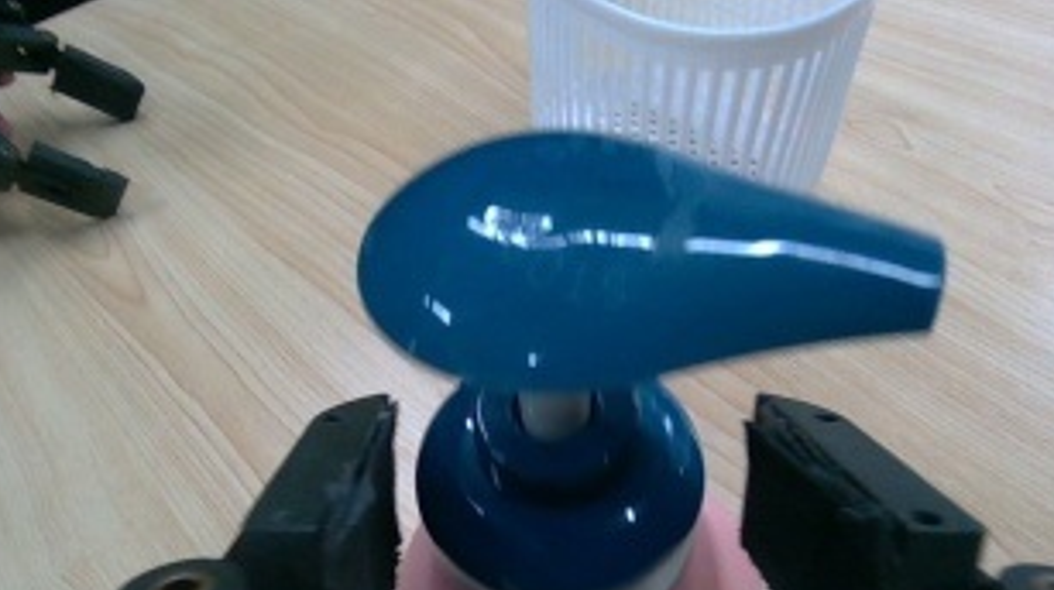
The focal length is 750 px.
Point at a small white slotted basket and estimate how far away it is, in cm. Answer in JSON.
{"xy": [708, 73], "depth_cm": 22.6}
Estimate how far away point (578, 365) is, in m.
0.067
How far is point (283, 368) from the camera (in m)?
0.281
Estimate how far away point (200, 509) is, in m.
0.248
